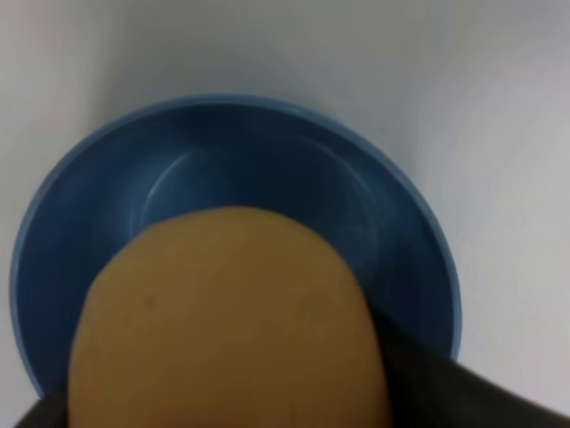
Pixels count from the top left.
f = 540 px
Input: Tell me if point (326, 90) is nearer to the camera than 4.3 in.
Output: No.
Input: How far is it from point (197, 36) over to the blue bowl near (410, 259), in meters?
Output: 0.114 m.
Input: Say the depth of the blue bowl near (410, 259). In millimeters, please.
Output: 196 mm.
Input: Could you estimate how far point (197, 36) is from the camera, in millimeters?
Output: 204 mm.
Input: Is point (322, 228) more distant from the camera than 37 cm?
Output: No.
